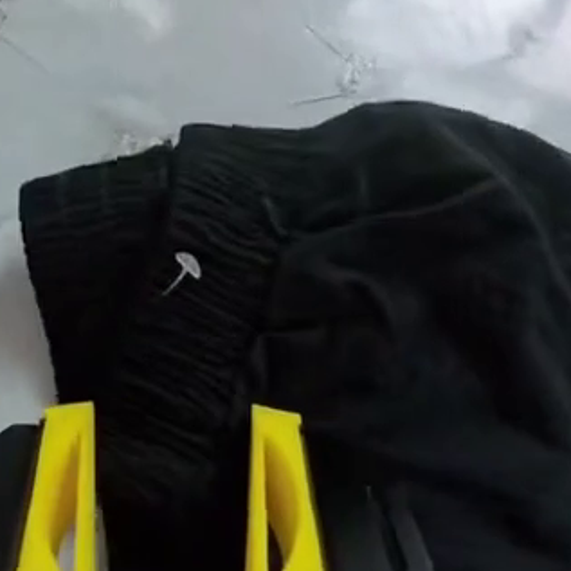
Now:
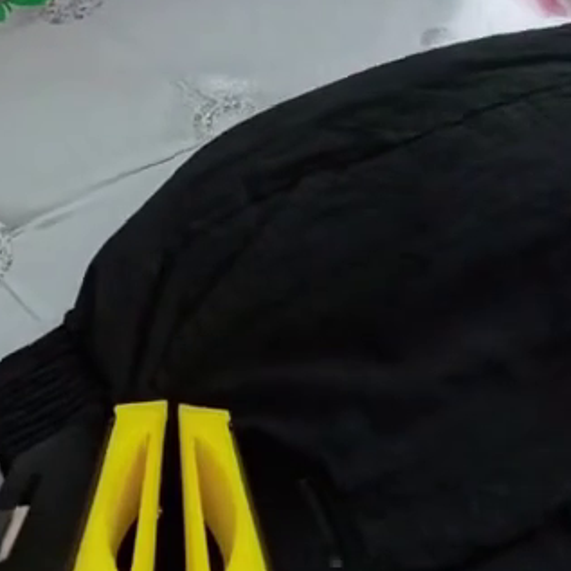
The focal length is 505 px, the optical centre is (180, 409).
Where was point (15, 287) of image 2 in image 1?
[9, 36]
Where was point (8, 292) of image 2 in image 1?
[2, 41]
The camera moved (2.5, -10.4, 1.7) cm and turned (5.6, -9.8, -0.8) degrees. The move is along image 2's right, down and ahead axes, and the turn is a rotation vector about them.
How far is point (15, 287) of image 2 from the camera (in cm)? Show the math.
Match in image 1: (9, 36)
Lens distortion: too large to triangulate
Estimated depth ≈ 20.1 cm
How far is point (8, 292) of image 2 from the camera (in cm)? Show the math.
Match in image 1: (2, 41)
Lens distortion: too large to triangulate
Estimated depth ≈ 20.1 cm
